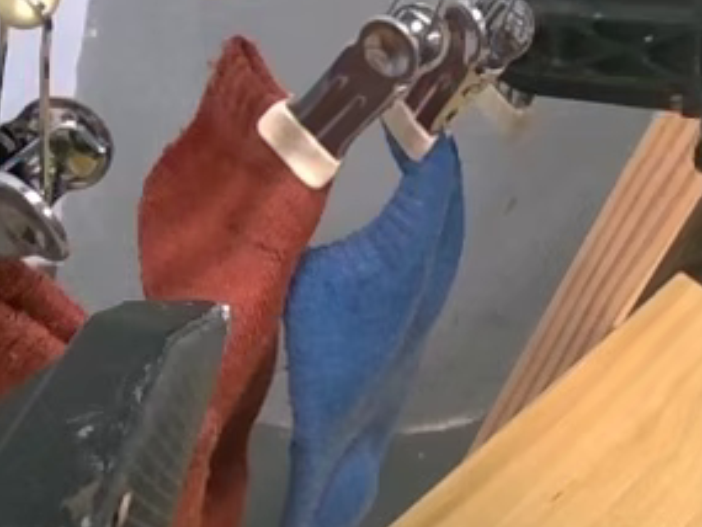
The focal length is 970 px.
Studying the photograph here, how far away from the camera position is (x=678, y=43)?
22.9 cm

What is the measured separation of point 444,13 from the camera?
0.767 feet

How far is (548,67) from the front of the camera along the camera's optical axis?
0.828ft

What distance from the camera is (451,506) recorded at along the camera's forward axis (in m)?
0.44

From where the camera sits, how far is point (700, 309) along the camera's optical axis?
585 millimetres

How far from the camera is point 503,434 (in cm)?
48.2

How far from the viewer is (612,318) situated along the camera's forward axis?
593 mm

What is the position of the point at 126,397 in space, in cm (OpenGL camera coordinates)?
(-1.6, -1.0, -7.4)

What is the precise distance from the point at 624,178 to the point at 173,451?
61.2 cm

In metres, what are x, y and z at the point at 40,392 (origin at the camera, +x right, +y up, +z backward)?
(-0.023, -0.010, -0.074)

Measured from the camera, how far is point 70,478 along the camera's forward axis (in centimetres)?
6.6

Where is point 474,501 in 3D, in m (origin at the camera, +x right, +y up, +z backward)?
(0.058, -0.111, -0.444)

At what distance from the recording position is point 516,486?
0.45m
